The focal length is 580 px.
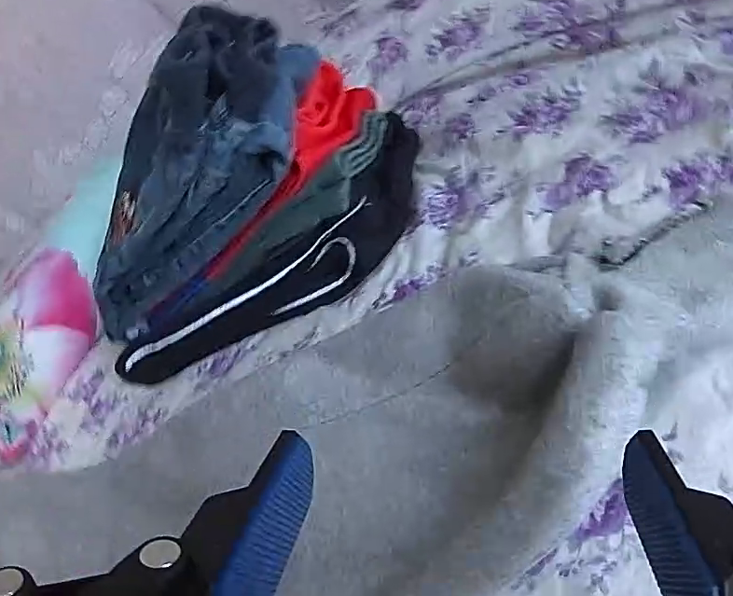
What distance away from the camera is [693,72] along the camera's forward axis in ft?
0.962

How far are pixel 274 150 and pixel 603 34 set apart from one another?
25.8 cm

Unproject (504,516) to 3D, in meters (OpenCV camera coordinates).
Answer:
(0.040, 0.067, 0.162)

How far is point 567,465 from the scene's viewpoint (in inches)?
6.07

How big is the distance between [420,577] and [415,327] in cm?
10.3

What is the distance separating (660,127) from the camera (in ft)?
0.913

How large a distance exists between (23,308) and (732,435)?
0.599 metres

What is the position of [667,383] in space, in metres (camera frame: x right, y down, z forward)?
(0.099, 0.029, 0.171)

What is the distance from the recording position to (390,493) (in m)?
0.206

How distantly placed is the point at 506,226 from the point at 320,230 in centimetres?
11.7

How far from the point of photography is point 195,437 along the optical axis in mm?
291

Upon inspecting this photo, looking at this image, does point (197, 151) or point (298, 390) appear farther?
point (197, 151)

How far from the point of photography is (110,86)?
69.3 centimetres

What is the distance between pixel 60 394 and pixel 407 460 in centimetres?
44.0

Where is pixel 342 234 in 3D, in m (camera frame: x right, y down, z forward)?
(-0.015, -0.038, 0.350)

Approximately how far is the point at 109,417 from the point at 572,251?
381 mm

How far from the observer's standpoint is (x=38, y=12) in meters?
0.625

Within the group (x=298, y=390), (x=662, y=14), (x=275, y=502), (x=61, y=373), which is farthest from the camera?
(x=61, y=373)

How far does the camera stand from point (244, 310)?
0.379m

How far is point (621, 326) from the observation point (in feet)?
0.531

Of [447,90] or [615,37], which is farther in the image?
[447,90]

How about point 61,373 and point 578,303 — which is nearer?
point 578,303

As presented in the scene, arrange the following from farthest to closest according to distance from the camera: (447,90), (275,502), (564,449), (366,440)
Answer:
(447,90) > (366,440) > (564,449) > (275,502)
